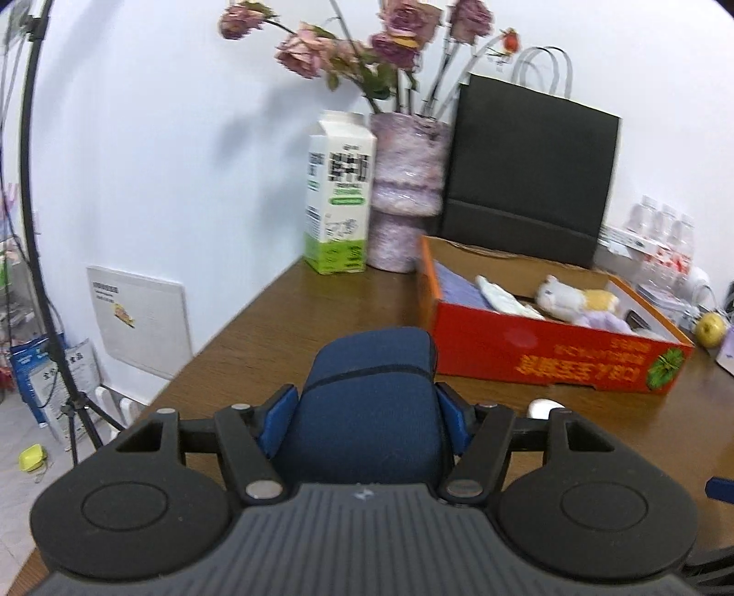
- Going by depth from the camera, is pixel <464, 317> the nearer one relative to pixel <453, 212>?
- Yes
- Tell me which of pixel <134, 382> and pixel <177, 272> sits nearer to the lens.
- Pixel <177, 272>
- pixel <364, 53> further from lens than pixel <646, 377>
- Yes
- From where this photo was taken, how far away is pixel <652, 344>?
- Roughly 0.256 m
